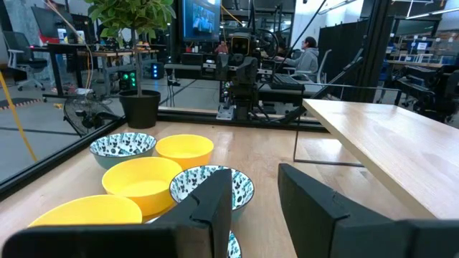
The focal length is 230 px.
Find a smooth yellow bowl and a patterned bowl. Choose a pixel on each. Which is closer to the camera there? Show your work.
Smooth yellow bowl: pixel (105, 208), depth ≈ 28.1 cm
Patterned bowl: pixel (187, 180), depth ≈ 35.3 cm
Depths: 28.1 < 35.3
Answer: smooth yellow bowl
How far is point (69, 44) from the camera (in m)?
3.616
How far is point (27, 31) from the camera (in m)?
3.938
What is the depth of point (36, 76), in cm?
423.0
